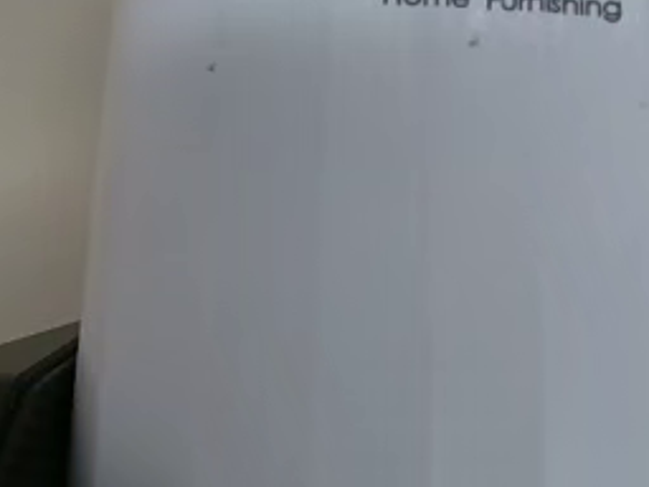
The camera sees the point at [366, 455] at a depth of 6.6 cm.
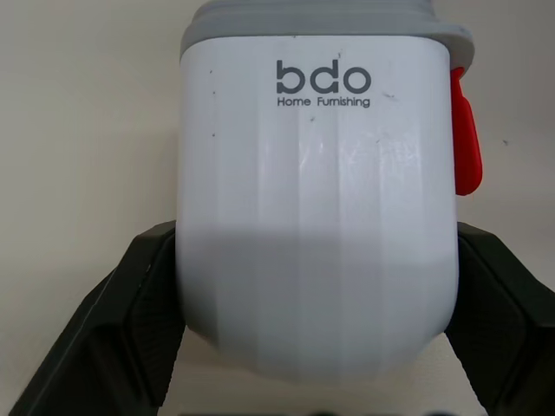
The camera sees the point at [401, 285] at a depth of 6.3 cm.
